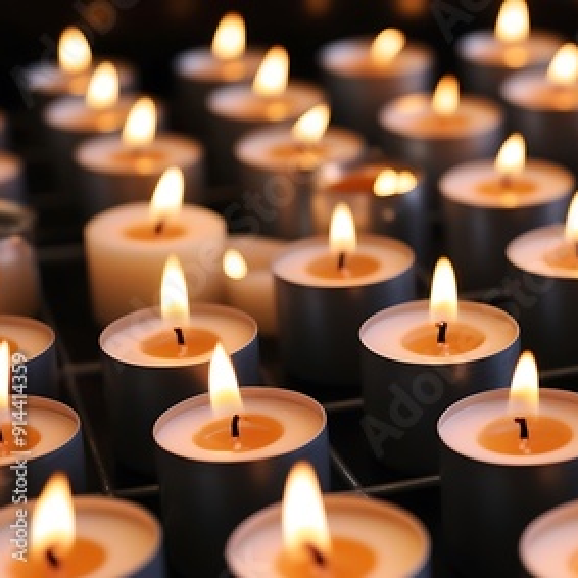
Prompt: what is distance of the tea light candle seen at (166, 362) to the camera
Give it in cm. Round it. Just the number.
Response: 64

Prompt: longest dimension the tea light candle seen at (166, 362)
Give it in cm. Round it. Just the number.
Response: 4

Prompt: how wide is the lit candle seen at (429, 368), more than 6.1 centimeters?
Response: No.

